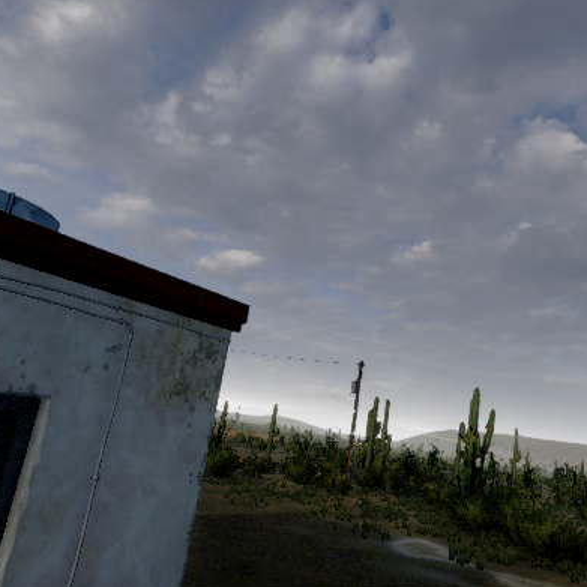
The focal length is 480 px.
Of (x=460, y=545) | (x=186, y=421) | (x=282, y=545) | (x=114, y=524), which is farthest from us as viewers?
(x=460, y=545)

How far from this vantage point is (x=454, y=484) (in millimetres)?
50188

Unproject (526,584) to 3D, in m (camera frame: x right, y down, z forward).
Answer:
(7.36, 9.23, 14.36)

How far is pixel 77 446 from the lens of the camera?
335cm

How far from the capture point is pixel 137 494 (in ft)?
12.0

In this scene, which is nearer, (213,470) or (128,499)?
(128,499)

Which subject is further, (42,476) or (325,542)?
(325,542)

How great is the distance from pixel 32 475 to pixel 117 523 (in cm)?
75

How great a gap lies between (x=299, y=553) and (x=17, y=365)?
12830mm

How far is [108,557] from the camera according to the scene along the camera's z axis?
347 cm

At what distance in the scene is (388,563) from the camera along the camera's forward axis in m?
14.2

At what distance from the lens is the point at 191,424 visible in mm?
4044

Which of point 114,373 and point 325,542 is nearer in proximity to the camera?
point 114,373

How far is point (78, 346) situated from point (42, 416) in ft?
1.63

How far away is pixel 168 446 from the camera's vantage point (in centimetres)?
388

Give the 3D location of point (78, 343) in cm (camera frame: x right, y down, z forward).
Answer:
(-145, 36, 340)

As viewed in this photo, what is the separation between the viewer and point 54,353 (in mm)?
3279

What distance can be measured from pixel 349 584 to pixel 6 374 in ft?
36.9

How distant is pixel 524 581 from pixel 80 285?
17.2m

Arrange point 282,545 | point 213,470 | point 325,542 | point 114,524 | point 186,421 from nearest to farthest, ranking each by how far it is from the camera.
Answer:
point 114,524
point 186,421
point 282,545
point 325,542
point 213,470

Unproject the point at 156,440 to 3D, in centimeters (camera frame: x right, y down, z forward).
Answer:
(-105, 116, 380)

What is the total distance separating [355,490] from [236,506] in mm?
12499

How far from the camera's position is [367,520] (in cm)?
2175
